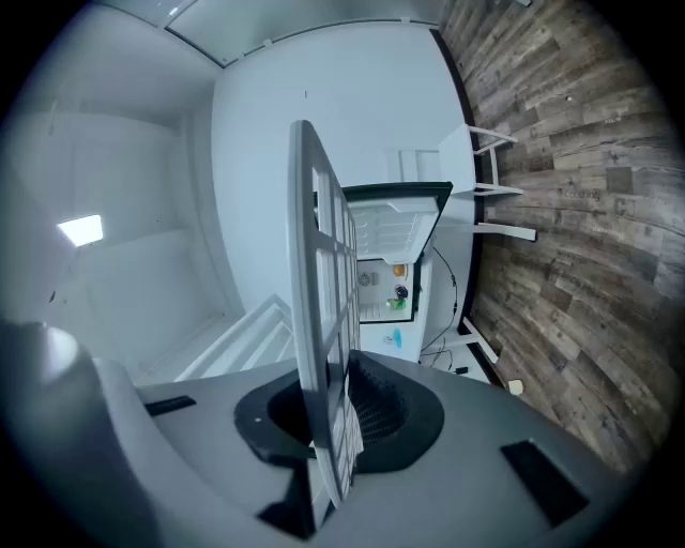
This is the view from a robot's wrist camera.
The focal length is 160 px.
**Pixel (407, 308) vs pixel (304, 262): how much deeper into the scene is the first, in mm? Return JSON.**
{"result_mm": 841}

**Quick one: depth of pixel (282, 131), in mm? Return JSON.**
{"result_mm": 1005}

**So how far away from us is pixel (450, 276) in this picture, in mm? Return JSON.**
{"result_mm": 1194}

